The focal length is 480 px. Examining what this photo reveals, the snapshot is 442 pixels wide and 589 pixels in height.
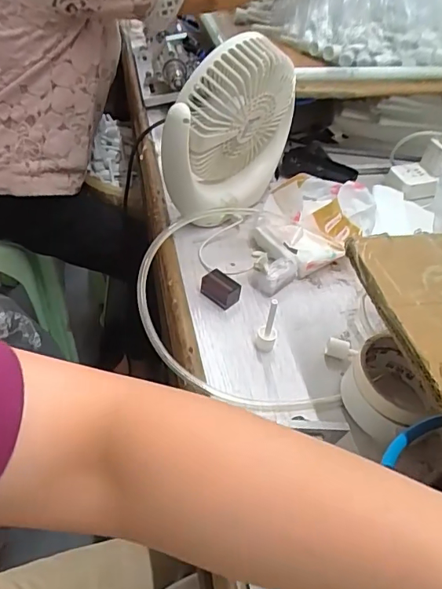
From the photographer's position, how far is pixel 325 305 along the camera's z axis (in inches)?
21.21

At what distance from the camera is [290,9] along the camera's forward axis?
2.542 feet

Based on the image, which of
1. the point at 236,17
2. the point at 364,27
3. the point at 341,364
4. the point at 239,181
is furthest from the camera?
the point at 236,17

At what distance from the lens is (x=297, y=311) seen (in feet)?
1.75

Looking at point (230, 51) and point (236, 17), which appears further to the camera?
point (236, 17)

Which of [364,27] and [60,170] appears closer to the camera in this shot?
[364,27]

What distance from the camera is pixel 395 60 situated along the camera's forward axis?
704mm

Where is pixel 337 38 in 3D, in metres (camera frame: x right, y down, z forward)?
(0.177, -0.389, 0.718)

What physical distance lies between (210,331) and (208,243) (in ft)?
0.45

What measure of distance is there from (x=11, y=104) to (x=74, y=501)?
772 millimetres

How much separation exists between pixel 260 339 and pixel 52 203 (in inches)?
22.07

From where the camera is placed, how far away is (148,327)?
0.45 meters

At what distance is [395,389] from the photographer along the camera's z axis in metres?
0.48

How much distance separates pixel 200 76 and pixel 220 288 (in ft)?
0.72

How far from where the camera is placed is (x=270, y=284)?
1.729 ft

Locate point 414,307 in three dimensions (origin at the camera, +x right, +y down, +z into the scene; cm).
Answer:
(13.8, 0.9, 34.0)

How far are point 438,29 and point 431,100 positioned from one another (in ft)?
0.34

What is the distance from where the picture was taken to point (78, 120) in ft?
2.71

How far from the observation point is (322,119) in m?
0.84

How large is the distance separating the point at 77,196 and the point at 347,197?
550mm

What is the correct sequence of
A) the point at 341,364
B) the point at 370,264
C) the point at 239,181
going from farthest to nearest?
1. the point at 239,181
2. the point at 341,364
3. the point at 370,264

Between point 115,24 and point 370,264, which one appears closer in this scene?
point 370,264

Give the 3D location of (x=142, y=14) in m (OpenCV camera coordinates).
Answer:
(-0.118, -0.422, 0.711)
